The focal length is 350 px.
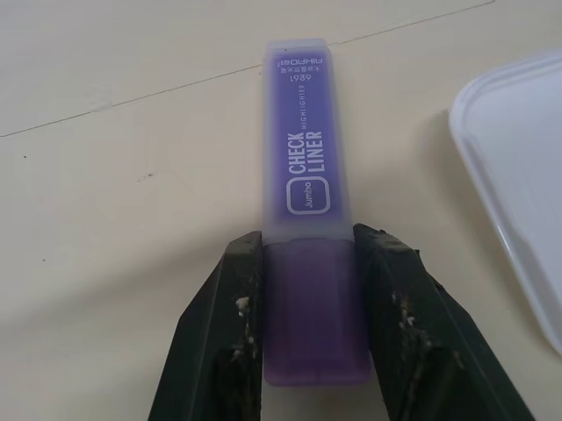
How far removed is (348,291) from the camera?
8.4 centimetres

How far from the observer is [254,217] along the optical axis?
122 millimetres

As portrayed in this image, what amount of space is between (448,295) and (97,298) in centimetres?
10.1

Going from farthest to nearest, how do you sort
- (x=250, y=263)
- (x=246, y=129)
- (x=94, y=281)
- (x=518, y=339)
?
(x=246, y=129)
(x=94, y=281)
(x=518, y=339)
(x=250, y=263)

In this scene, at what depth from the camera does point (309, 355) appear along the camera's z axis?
0.257 feet

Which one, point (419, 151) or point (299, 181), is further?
point (419, 151)

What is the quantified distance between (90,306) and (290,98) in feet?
0.30

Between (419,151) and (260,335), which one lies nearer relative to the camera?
(260,335)

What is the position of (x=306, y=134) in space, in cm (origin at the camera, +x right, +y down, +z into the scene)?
(0.8, -2.4, 10.7)

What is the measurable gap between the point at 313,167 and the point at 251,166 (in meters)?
0.04

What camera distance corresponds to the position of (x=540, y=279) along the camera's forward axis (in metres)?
0.10

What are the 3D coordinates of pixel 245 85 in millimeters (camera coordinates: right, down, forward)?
(-15, -53, 147)

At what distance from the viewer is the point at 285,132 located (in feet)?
0.35

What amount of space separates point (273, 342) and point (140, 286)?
5.4 cm

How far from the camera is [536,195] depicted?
10.7cm

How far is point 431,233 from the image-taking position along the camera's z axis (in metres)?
0.11

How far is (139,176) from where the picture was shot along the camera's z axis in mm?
130

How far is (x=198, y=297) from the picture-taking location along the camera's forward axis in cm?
6.8

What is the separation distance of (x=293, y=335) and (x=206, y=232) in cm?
5.2

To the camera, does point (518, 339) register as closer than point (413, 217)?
Yes

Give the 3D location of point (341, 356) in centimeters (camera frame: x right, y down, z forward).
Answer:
(1.3, 3.3, 7.8)

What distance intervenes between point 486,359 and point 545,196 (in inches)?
2.97

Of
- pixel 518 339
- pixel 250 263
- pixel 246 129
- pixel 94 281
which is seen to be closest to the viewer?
pixel 250 263
